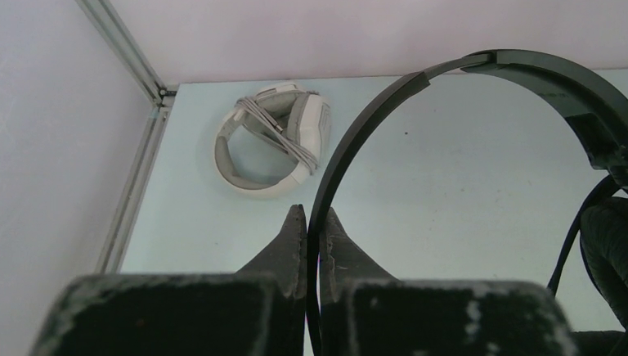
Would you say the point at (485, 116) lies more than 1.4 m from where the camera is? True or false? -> false
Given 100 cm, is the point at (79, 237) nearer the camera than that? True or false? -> true
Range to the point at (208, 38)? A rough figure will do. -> about 63 cm
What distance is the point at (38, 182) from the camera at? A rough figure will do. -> about 49 cm
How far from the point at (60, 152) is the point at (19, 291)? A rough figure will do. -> about 19 cm
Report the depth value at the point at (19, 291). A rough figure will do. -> about 46 cm
